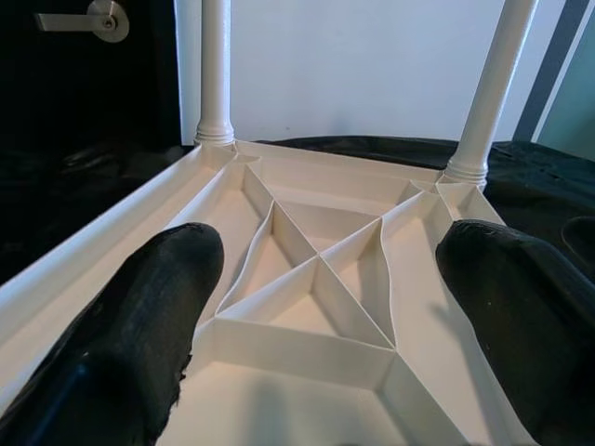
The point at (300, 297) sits 26.1cm from the camera.
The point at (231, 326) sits 19.9cm from the camera.
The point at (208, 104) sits 46.3cm from the camera.
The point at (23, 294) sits 20.0cm from the camera.
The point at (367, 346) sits 19.9cm from the camera.
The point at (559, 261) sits 7.0cm from the camera.
